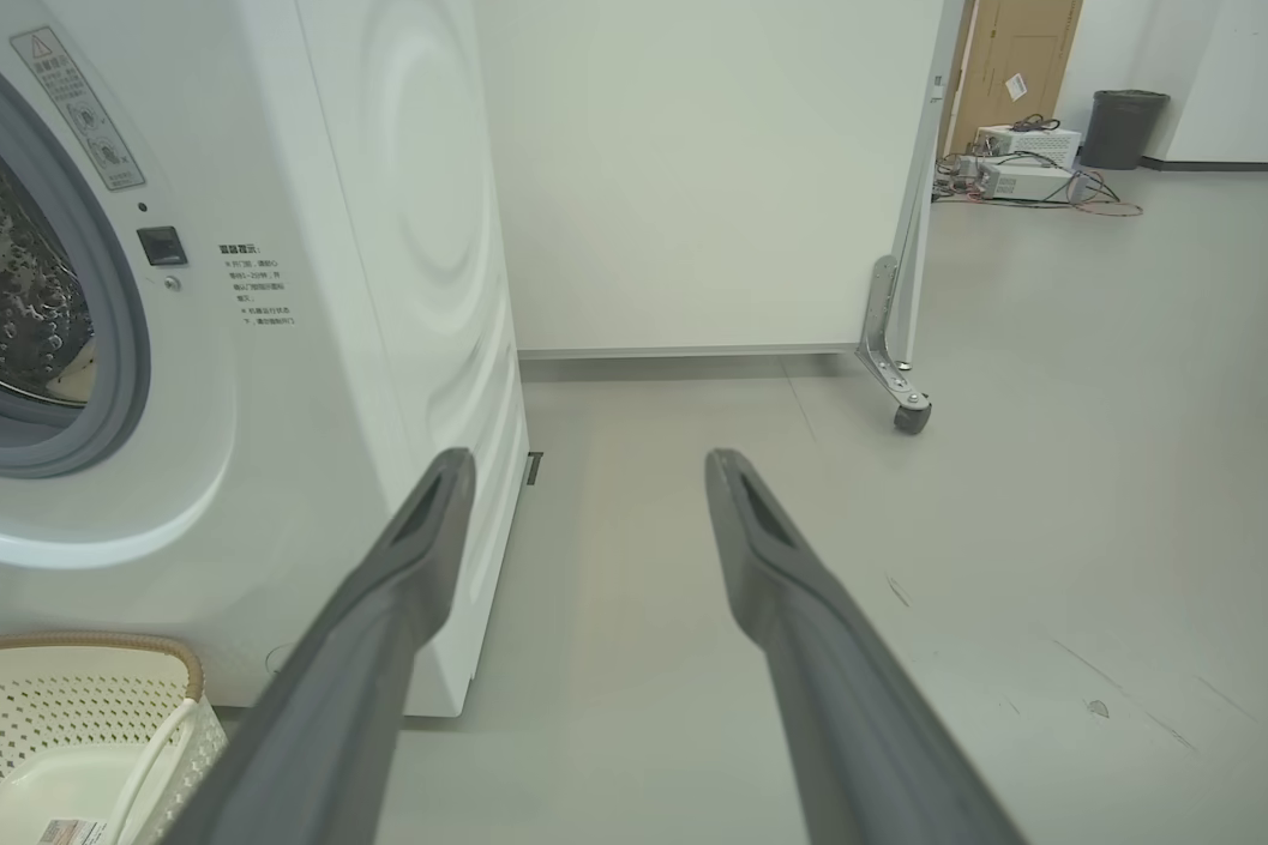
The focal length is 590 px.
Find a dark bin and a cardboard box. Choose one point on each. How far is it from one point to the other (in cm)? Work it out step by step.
Dark bin: at (1125, 126), depth ≈ 218.8 cm
Cardboard box: at (1010, 60), depth ≈ 231.5 cm
Difference across the image ≈ 49.6 cm
Depth difference = 231.5 - 218.8 = 12.7 cm
Total distance = sqrt(difference across the image^2 + depth difference^2) = sqrt(49.6^2 + 12.7^2) = 51.2 cm
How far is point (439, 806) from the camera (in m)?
0.52
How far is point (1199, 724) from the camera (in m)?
0.52
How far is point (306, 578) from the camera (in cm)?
45.4
